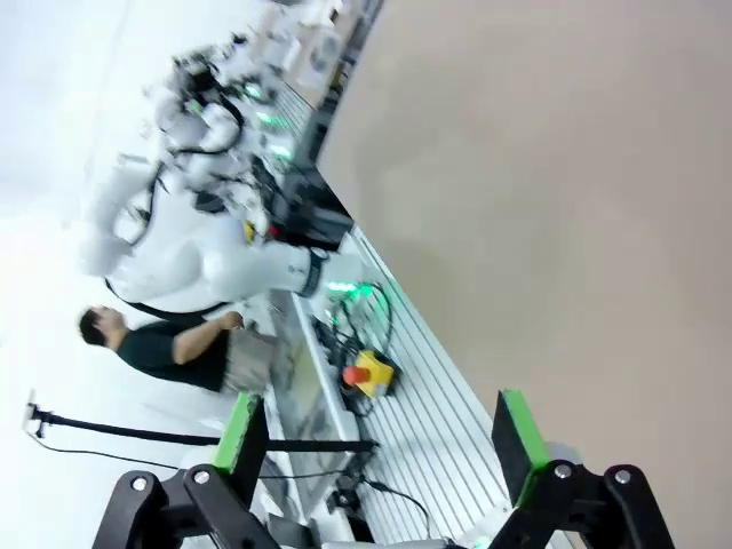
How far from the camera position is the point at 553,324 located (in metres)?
0.383

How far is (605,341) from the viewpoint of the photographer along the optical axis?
1.073 ft

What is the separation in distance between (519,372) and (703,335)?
200 mm

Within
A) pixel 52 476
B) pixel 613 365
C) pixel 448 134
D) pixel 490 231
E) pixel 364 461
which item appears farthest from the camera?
pixel 52 476

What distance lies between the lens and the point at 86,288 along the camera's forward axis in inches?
132.24

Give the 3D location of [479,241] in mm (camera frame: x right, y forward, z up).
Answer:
(139, 499, 49)

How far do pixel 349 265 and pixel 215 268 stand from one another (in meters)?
0.342

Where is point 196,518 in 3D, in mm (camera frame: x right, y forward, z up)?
(-44, 89, -61)

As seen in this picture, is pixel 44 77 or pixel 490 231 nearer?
pixel 490 231

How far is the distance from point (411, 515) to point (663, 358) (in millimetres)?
626

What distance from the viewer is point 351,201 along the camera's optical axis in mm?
853

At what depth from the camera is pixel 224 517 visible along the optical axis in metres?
0.077

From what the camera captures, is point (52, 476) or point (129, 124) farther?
point (129, 124)

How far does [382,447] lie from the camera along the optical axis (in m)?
0.870

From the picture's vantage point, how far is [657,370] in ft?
0.908

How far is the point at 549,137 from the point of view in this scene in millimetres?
418

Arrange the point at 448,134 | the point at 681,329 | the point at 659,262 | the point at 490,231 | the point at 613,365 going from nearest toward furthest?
the point at 681,329 → the point at 659,262 → the point at 613,365 → the point at 490,231 → the point at 448,134

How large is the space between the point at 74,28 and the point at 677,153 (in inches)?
177.34

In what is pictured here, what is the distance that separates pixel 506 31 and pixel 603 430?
20.64 inches

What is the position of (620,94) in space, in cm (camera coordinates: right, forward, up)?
(25.6, 33.5, 19.0)

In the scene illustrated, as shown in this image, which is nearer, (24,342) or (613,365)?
(613,365)

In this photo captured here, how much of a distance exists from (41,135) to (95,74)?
0.884m

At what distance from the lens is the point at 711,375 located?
0.231 metres
